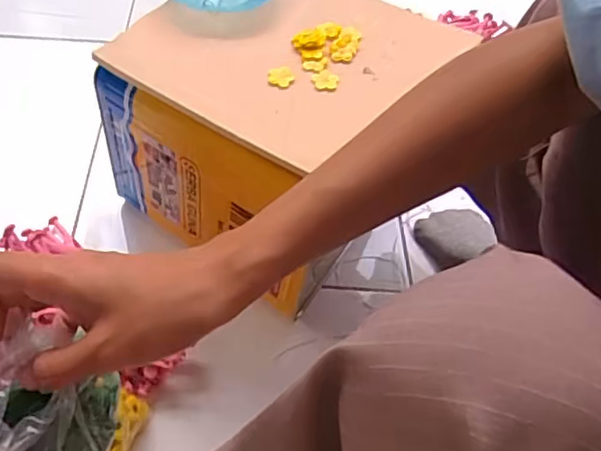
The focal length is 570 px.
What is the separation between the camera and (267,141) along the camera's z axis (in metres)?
0.46

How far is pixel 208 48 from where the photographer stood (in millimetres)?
499

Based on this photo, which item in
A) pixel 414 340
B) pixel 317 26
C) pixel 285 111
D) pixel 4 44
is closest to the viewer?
pixel 414 340

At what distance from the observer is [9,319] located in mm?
269

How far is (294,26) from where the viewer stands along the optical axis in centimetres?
52.3

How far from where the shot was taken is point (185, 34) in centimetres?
50.0

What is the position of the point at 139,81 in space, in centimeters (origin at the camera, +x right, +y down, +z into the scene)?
(-14.2, -12.6, 46.9)

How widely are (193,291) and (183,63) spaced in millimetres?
294

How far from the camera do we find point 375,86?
50.3 centimetres

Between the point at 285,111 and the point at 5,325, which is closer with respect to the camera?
the point at 5,325

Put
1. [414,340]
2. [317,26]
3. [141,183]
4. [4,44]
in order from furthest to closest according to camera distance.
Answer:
1. [4,44]
2. [141,183]
3. [317,26]
4. [414,340]

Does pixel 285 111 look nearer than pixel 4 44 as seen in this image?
Yes

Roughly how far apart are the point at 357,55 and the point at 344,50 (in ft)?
0.04

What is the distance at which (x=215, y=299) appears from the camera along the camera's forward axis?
0.835ft

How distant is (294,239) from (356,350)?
60mm

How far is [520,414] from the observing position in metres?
0.20

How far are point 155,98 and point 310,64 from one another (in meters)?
0.14

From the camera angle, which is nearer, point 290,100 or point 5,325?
point 5,325

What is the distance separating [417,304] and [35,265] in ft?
0.52

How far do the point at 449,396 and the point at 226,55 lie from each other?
1.242 ft

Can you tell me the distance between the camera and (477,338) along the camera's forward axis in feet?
0.68

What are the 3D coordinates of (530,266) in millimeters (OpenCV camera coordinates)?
(83, 13, 233)

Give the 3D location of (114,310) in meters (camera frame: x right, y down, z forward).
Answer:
(-0.080, 0.035, 0.239)
